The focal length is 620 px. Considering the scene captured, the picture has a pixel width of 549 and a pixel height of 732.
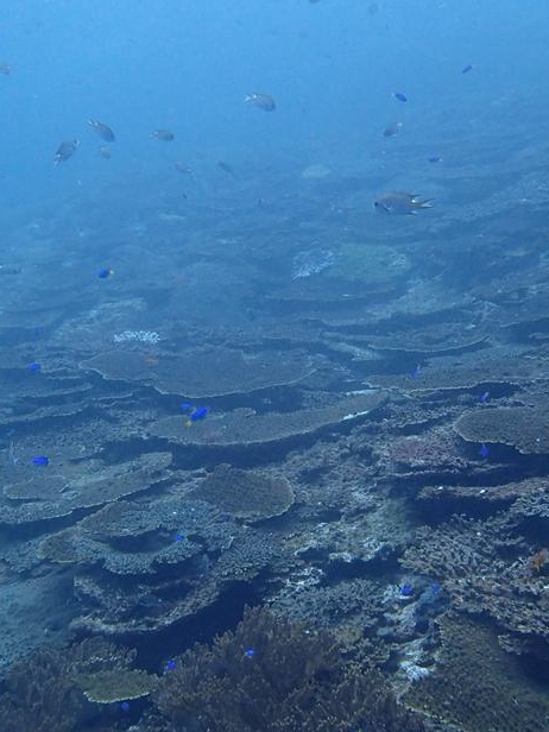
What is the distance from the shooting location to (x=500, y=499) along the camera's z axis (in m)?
6.10

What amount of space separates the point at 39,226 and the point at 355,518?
35214 millimetres

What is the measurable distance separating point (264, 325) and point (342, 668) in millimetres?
11403

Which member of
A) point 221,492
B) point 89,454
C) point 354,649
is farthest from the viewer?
point 89,454

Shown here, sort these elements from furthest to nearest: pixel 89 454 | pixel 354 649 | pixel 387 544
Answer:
pixel 89 454 → pixel 387 544 → pixel 354 649

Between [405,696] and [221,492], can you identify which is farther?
[221,492]

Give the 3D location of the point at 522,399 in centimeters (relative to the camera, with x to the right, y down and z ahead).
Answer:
(320, 45, 802)

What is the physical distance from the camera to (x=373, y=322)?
1493cm

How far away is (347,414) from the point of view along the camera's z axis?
31.3 feet

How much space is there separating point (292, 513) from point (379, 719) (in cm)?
359

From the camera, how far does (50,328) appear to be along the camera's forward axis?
60.1 ft

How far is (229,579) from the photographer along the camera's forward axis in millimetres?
5947

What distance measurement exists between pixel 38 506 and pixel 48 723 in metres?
3.89

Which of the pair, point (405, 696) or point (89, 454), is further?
point (89, 454)

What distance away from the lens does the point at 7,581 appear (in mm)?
7571

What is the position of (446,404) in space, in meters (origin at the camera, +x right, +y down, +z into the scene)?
(2.49, 0.58, 8.99)

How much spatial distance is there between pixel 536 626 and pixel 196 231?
25.4 m

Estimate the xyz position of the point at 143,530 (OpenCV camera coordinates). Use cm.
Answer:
(-148, 186, 683)

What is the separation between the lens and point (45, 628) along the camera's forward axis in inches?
255

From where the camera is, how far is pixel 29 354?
47.3 feet

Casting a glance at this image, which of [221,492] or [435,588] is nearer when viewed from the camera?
[435,588]

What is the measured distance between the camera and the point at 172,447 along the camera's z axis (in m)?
9.84

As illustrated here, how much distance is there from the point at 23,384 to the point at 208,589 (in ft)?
29.4
